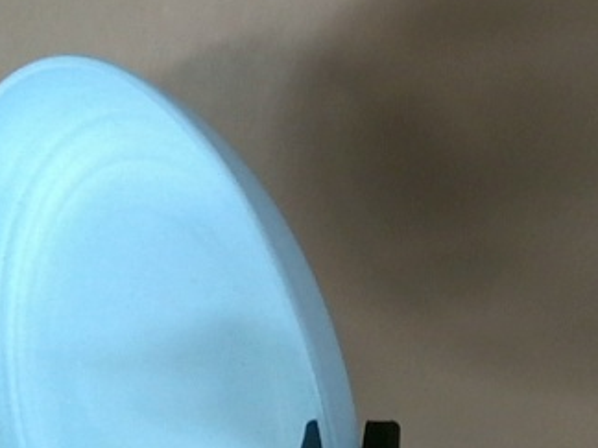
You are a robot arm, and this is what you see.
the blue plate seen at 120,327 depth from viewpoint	23.9 centimetres
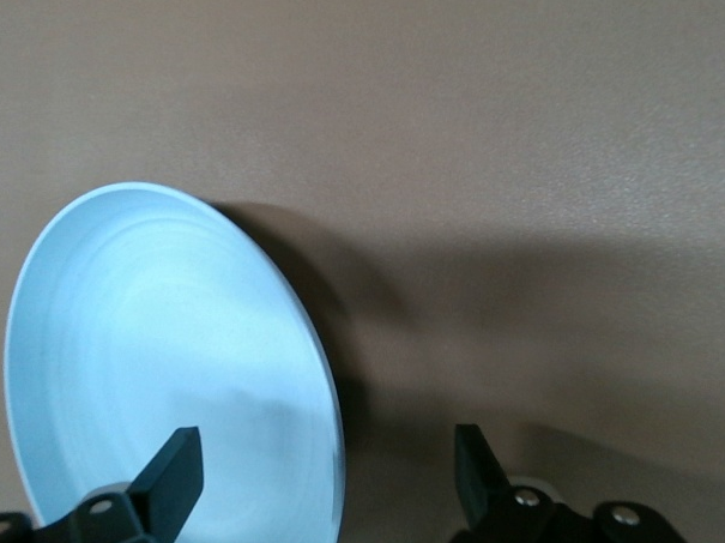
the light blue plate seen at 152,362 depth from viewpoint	23.1 centimetres
